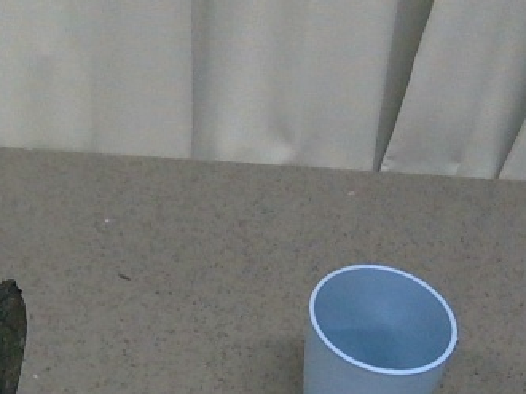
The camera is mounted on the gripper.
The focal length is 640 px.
Relative to the gripper, the blue cup located at 381,337 is on the right.
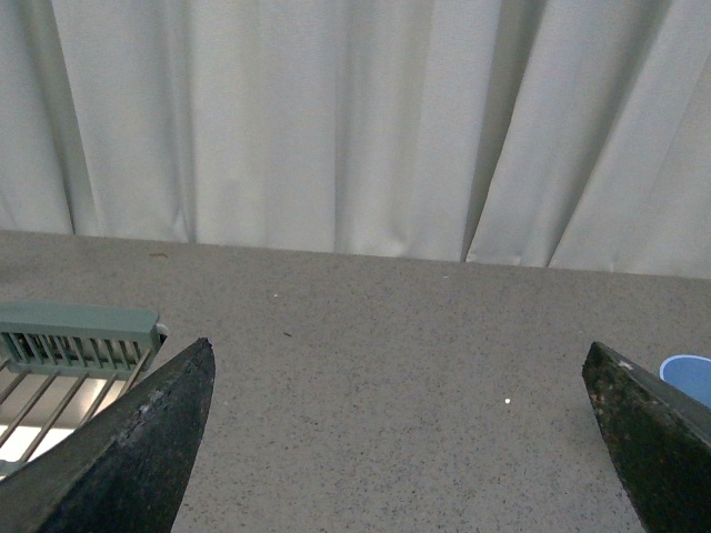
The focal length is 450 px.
Relative to the gripper, the blue cup located at 687,372 is on the right.
